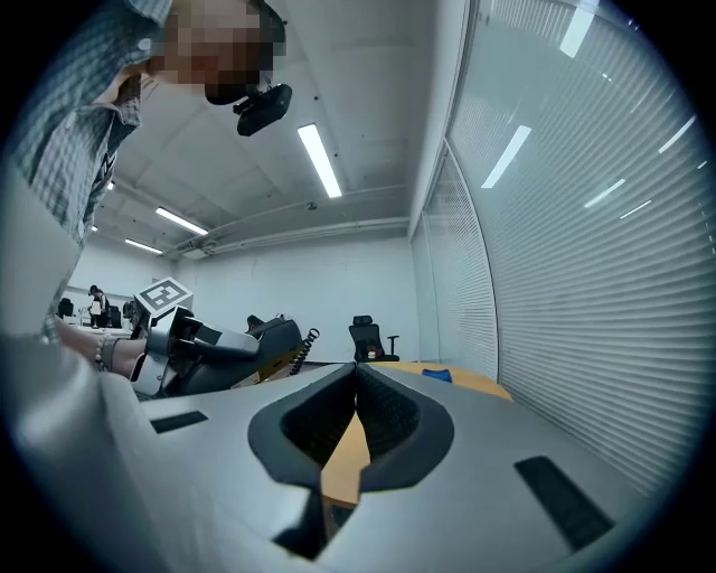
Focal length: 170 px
The camera is separated from the surface at <261, 241> by 326 cm.
The camera is separated from the surface at <433, 188> by 158 cm.
The camera is separated from the surface at <430, 207> by 178 cm.
The camera is separated from the surface at <293, 235> by 313 cm.
The camera is separated from the surface at <496, 387> by 51 cm.
The camera is separated from the surface at <248, 355> by 15 cm.
Measured in 3D, the distance from the surface at <433, 188> to the surface at <453, 315> is 131 cm.
